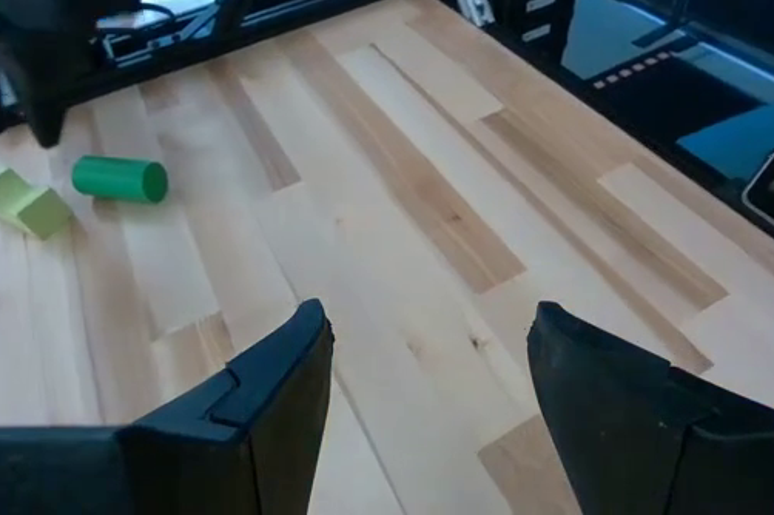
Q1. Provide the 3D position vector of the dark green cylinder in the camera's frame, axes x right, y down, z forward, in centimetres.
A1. -19.7, -4.6, 35.7

